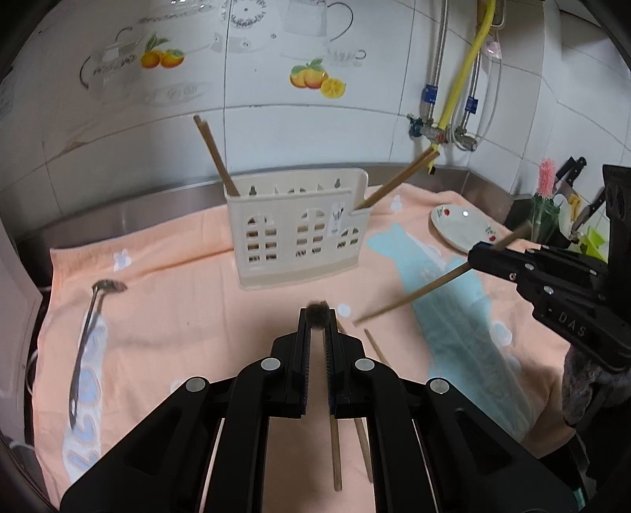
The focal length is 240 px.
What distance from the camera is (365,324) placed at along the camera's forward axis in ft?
1.003

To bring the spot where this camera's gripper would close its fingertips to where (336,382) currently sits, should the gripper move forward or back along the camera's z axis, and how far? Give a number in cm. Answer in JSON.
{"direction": "back", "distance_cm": 5.9}

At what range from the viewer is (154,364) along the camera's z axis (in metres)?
0.216

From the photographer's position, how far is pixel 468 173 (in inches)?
22.75

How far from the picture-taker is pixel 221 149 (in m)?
0.331

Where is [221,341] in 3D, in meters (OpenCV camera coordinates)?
(-0.115, 0.103, 0.262)

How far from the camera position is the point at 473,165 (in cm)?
57.6

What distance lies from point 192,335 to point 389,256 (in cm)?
34.0

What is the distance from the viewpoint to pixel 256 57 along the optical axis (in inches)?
10.11

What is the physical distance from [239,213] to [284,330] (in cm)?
15.0

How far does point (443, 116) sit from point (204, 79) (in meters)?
0.487

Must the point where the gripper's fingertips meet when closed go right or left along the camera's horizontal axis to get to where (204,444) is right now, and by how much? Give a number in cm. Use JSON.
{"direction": "left", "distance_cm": 3.1}

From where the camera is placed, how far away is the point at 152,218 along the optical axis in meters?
0.317

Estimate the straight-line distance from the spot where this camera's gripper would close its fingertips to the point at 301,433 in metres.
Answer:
0.156

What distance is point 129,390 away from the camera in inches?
7.16

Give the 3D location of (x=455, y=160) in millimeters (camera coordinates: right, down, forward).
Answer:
(383, -262, 560)

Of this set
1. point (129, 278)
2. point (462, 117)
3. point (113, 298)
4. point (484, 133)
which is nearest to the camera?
point (113, 298)

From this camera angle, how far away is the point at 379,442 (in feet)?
0.145

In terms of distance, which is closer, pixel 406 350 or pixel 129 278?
pixel 406 350

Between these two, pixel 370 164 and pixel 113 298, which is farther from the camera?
pixel 370 164

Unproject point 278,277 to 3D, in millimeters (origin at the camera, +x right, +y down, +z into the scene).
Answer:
(-55, 31, 335)

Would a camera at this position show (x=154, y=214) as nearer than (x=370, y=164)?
Yes

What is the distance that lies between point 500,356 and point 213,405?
1.239 feet

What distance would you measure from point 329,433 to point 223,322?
184 mm

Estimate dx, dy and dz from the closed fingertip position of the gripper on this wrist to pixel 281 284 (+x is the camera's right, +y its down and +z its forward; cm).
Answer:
(-5.2, 0.7, 21.3)

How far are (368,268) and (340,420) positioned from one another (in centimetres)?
24.3

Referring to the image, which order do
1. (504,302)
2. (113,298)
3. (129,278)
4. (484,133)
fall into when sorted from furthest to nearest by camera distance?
(484,133), (504,302), (129,278), (113,298)
